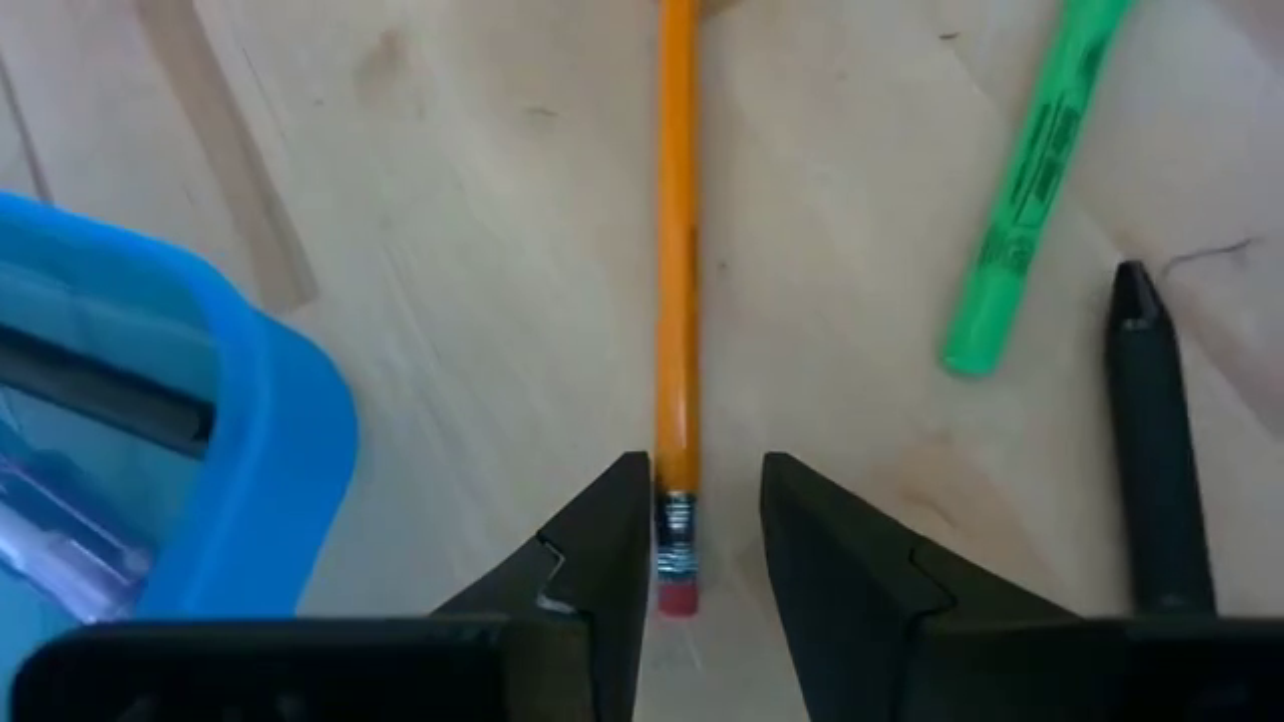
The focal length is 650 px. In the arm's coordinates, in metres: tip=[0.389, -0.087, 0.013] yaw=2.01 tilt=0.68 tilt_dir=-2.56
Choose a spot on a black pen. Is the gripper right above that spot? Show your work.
Black pen: pixel (1144, 353)
Where the gripper would land: (709, 485)
Gap right in the image ≈ 0.074 m
Gap up in the image ≈ 0.019 m
Image right, in the arm's axes = (cos(yaw), sin(yaw)) = (cos(2.01), sin(2.01)) = (-0.425, 0.905)
Image up, in the arm's axes = (-sin(yaw), cos(yaw)) = (-0.905, -0.425)
Move = gap right × image right + gap up × image up = 0.074 × (-0.425, 0.905) + 0.019 × (-0.905, -0.425) = (-0.049, 0.059) m
New position = tip + move = (0.389, -0.087) + (-0.049, 0.059) = (0.340, -0.028) m
Distance to move = √((-0.049)² + 0.059²) = 0.077 m
Lined up (within 0.02 m)? 0.077 ≥ 0.02, so no
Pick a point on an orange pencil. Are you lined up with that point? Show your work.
Orange pencil: pixel (679, 117)
Where the gripper would land: (709, 485)
Gap right in the image ≈ -0.003 m
Gap up in the image ≈ 0.071 m
Image right, in the arm's axes = (cos(yaw), sin(yaw)) = (cos(2.01), sin(2.01)) = (-0.425, 0.905)
Image up, in the arm's axes = (-sin(yaw), cos(yaw)) = (-0.905, -0.425)
Move = gap right × image right + gap up × image up = -0.003 × (-0.425, 0.905) + 0.071 × (-0.905, -0.425) = (-0.063, -0.033) m
New position = tip + move = (0.389, -0.087) + (-0.063, -0.033) = (0.326, -0.120) m
Distance to move = √((-0.063)² + (-0.033)²) = 0.071 m
Lined up (within 0.02 m)? 0.071 ≥ 0.02, so no
